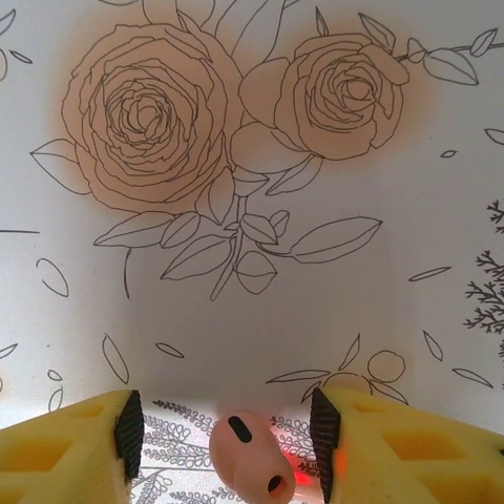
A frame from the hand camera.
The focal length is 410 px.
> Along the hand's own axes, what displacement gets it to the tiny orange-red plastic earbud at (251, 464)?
Right 0.005 m, down 0.004 m, back 0.011 m
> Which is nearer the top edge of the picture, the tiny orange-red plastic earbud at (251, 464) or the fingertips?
The fingertips
